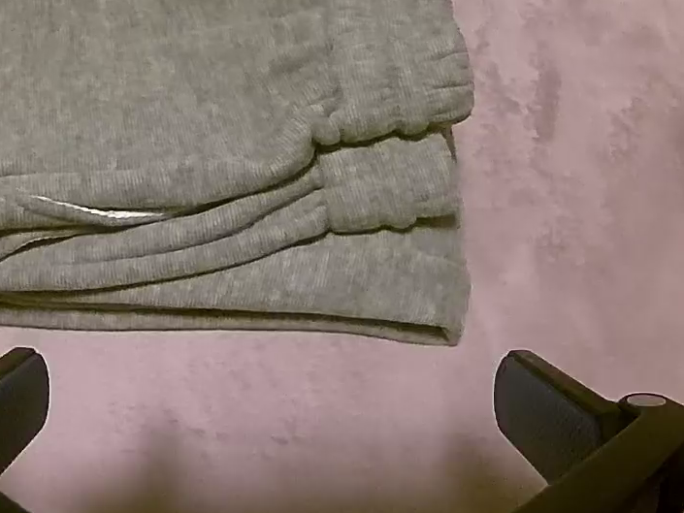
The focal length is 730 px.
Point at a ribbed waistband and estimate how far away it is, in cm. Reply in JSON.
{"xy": [396, 55], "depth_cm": 25.7}
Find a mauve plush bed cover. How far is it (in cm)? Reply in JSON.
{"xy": [648, 161], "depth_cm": 34.3}
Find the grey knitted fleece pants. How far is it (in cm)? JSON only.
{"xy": [85, 103], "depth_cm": 28.6}
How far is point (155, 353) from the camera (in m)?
0.27
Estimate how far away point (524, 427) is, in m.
0.12
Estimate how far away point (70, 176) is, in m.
0.25
